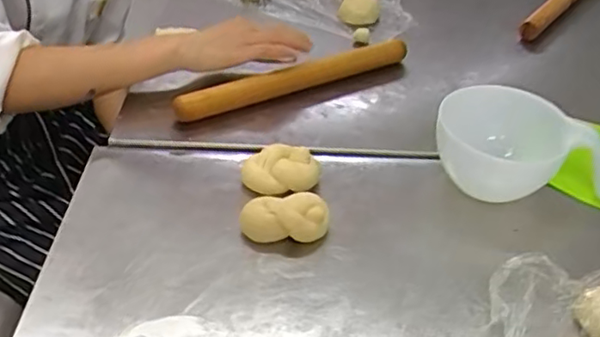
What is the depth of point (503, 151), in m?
0.505
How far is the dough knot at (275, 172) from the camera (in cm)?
56.0
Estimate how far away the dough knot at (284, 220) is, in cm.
51.7
